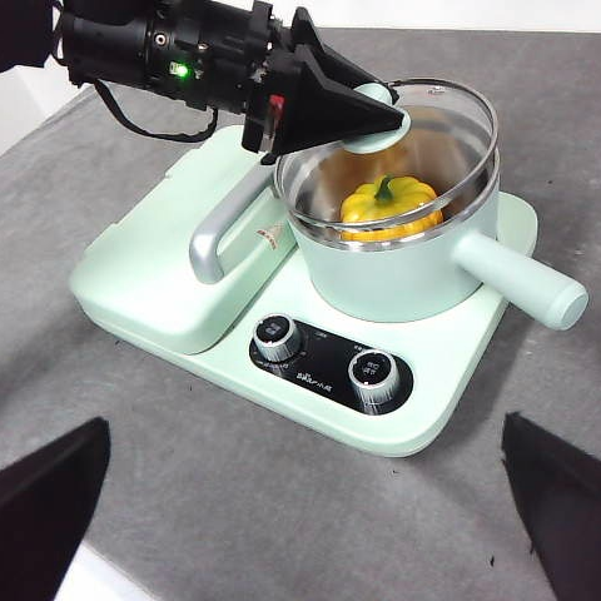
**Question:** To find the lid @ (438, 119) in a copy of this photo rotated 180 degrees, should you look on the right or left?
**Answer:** Left

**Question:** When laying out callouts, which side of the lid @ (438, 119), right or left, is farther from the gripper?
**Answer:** Right

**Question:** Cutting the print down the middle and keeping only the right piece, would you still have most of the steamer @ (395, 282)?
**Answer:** Yes

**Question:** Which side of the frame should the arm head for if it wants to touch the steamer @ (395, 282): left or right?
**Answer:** Right

